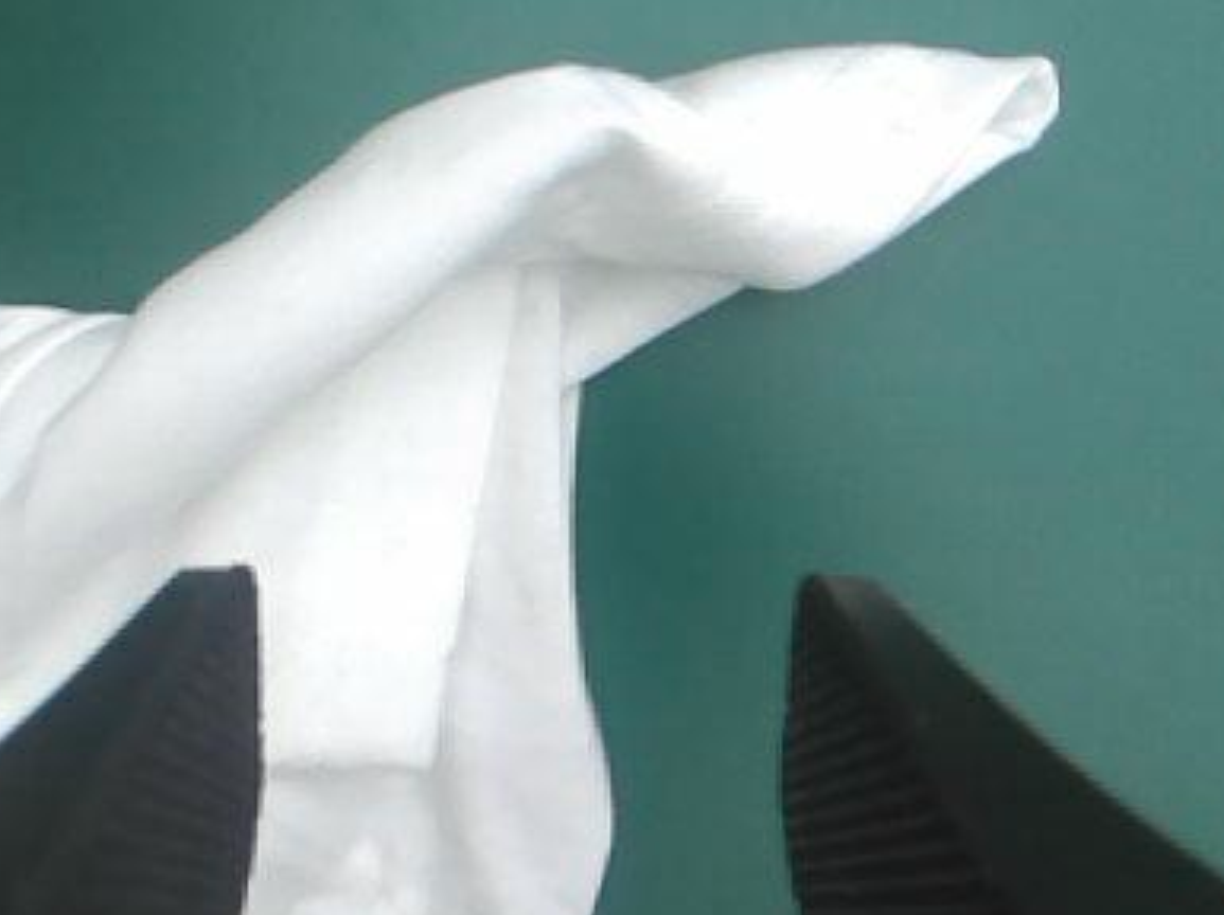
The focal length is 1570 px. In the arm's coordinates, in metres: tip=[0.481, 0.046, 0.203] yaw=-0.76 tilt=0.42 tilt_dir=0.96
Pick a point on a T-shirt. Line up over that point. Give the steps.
T-shirt: pixel (764, 169)
Where the gripper would land: (558, 525)
Gap right in the picture ≈ 0.028 m
Gap up in the picture ≈ 0.053 m
Picture right, in the arm's axes = (cos(yaw), sin(yaw)) = (cos(-0.76), sin(-0.76)) = (0.725, -0.689)
Picture up, in the arm's axes = (-sin(yaw), cos(yaw)) = (0.689, 0.725)
Move = gap right × picture right + gap up × picture up = 0.028 × (0.725, -0.689) + 0.053 × (0.689, 0.725) = (0.057, 0.019) m
Target = tip + move = (0.481, 0.046) + (0.057, 0.019) = (0.538, 0.065) m
Distance to move = √(0.057² + 0.019²) = 0.060 m
Already lined up (within 0.02 m)? 0.060 ≥ 0.02, so no
